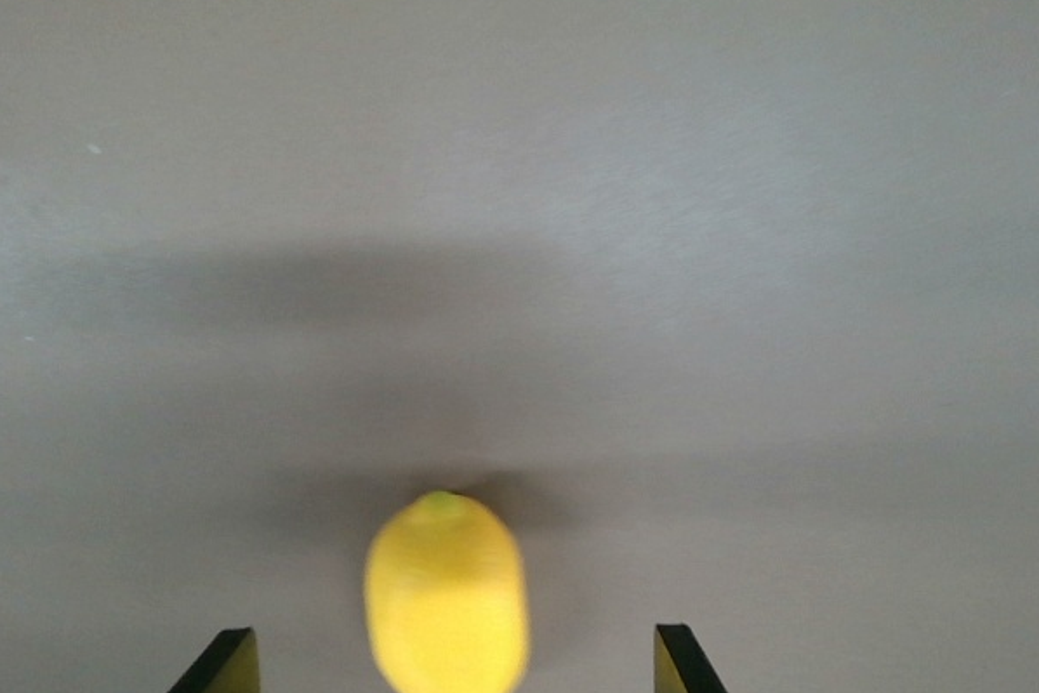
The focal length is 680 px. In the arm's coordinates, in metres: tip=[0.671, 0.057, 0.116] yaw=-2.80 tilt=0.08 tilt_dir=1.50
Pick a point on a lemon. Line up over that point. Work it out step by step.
Lemon: pixel (447, 608)
Going straight down, the gripper lands at: (479, 497)
Offset right in the picture ≈ -0.010 m
Offset up in the picture ≈ -0.027 m
Picture right, in the arm's axes = (cos(yaw), sin(yaw)) = (cos(-2.80), sin(-2.80)) = (-0.942, -0.335)
Picture up, in the arm's axes = (-sin(yaw), cos(yaw)) = (0.335, -0.942)
Move = offset right × picture right + offset up × picture up = -0.010 × (-0.942, -0.335) + (-0.027) × (0.335, -0.942) = (0.000, 0.029) m
Goal = tip + move = (0.671, 0.057) + (0.000, 0.029) = (0.671, 0.086) m
Length of the move = √(0.000² + 0.029²) = 0.029 m
Already lined up (within 0.02 m)? 0.029 ≥ 0.02, so no
